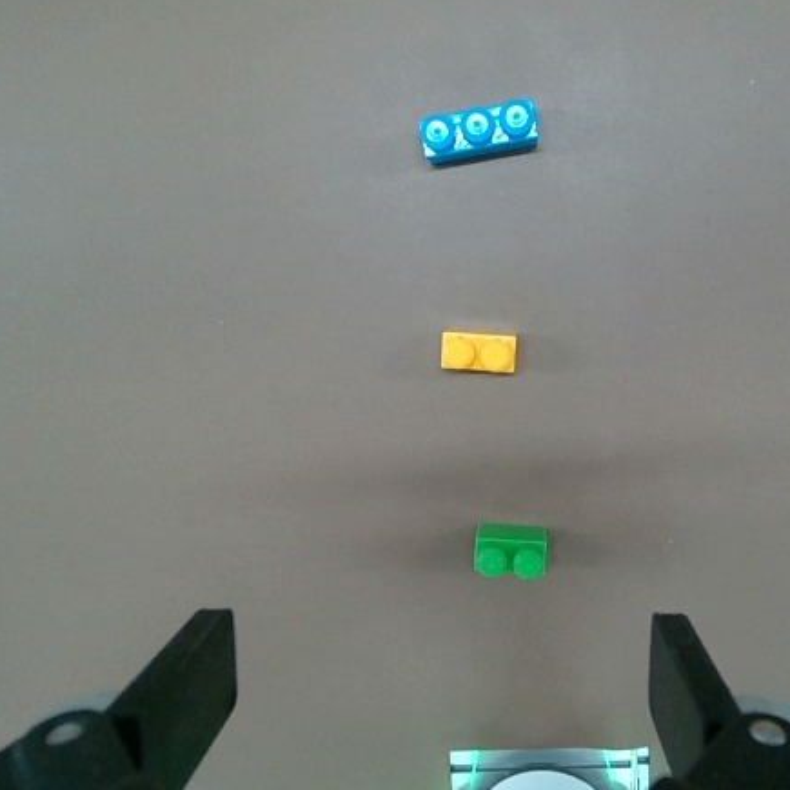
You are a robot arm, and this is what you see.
In the camera on the hand, the yellow block is how much up or down from the gripper center line? No need to be exact. Use a full sentence.
The vertical component of the yellow block's offset from the gripper axis, in the wrist image, is 3 centimetres up.
What is the depth value of the yellow block? No need to be exact. Use a full sentence.
From where the picture was taken, the yellow block is about 59 centimetres away.
